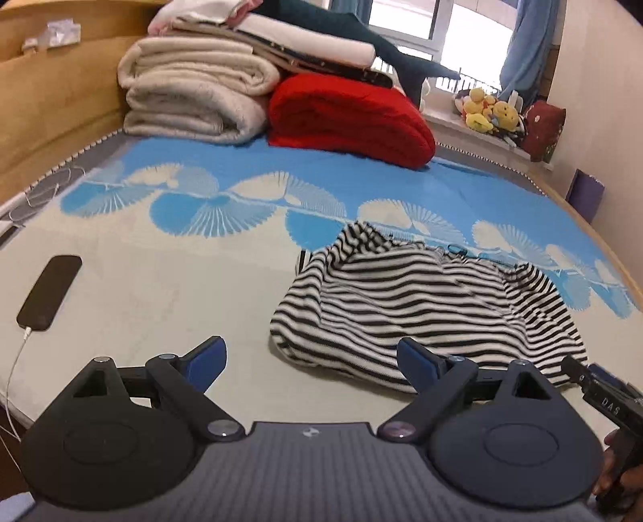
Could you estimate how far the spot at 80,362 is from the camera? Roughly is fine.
29 centimetres
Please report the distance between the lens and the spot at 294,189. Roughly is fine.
71 centimetres
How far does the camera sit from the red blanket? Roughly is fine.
88 centimetres
